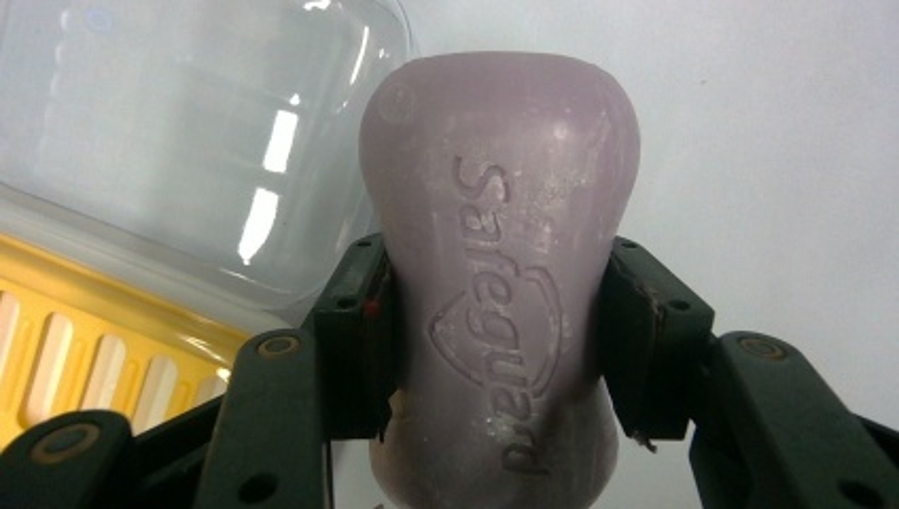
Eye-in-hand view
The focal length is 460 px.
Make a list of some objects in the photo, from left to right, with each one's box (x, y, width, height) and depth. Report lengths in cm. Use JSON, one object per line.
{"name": "yellow plastic basket", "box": [0, 233, 248, 217], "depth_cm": 14.5}
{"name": "clear plastic container", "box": [0, 0, 411, 331], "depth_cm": 14.3}

